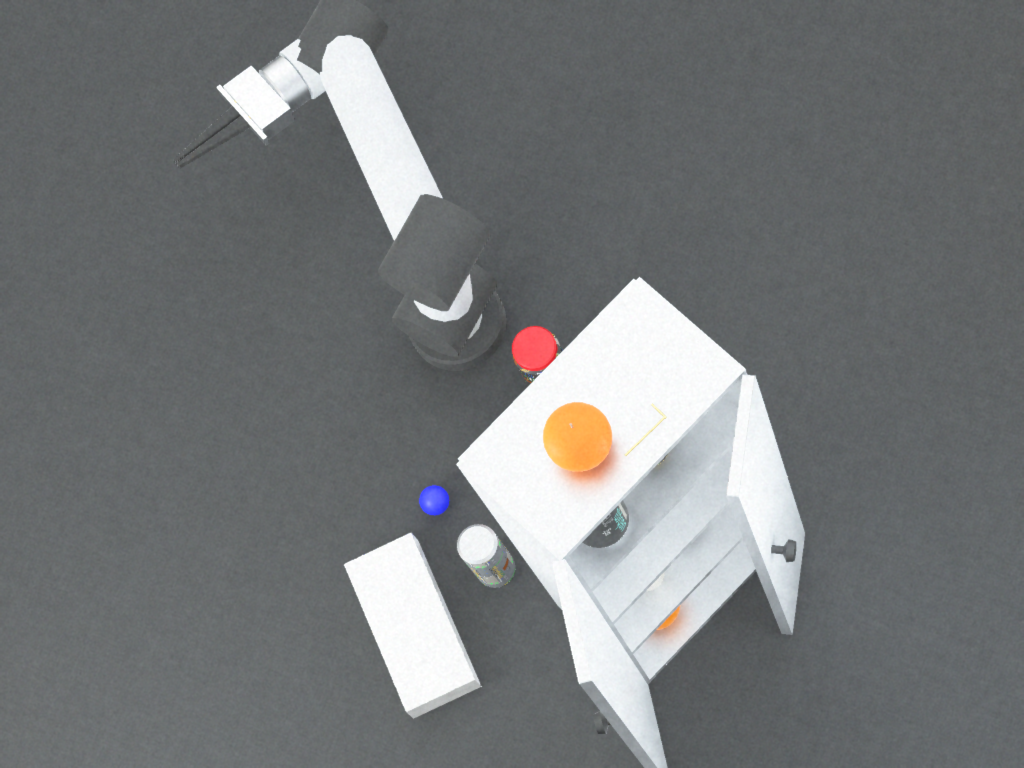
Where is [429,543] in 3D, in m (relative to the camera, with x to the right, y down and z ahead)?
(-0.110, 0.213, 3.600)

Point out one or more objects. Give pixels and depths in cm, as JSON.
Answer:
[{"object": "ball", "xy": [434, 500], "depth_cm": 357.6}]

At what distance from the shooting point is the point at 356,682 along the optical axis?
3558 mm

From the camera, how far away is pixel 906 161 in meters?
3.644

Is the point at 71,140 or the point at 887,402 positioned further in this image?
the point at 71,140

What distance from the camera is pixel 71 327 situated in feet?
12.462

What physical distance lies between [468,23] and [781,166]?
50.7cm

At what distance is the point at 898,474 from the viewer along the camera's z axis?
138.21 inches

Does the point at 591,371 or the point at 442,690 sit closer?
the point at 591,371

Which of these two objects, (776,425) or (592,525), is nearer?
(592,525)

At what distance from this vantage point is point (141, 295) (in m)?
3.794

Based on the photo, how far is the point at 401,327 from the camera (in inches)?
142.09

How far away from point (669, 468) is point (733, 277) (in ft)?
2.123

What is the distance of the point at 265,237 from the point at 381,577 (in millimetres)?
547

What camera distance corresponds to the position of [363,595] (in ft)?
11.636

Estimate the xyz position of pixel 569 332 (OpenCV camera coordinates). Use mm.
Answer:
(78, -70, 3657)

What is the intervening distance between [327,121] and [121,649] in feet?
2.630

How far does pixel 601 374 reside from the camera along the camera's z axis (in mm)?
2927
